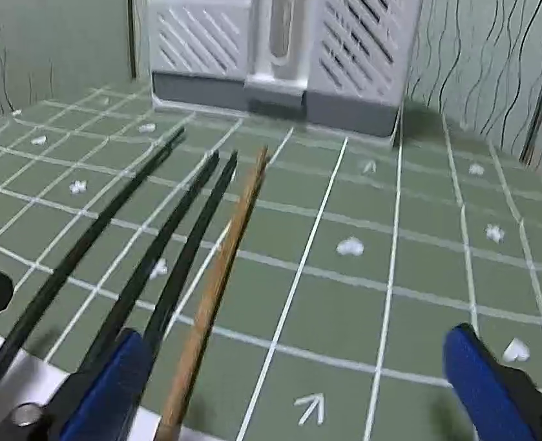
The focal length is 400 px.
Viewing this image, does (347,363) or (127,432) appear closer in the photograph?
(127,432)

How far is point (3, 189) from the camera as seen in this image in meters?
0.261

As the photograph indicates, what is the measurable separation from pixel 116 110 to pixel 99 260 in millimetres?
229

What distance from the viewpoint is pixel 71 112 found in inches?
14.73

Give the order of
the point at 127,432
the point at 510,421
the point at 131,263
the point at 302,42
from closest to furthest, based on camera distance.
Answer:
the point at 510,421
the point at 127,432
the point at 131,263
the point at 302,42

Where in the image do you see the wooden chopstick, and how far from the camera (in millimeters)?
(214, 293), 190 millimeters

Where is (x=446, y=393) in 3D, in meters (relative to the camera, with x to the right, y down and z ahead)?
(0.076, 0.076, 0.150)

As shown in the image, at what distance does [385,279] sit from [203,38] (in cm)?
25.7

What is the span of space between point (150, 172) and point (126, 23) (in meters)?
0.782

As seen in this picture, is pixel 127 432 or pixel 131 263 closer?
pixel 127 432

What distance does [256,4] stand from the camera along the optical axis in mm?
298

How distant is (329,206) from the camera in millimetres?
255

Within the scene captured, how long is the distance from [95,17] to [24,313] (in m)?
0.836

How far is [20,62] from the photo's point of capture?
0.651 meters

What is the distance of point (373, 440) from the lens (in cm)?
13.6

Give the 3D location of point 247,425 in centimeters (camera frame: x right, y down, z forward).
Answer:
(-1.0, 8.1, 14.2)

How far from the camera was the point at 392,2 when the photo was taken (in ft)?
0.849

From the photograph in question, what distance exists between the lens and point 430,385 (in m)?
0.155
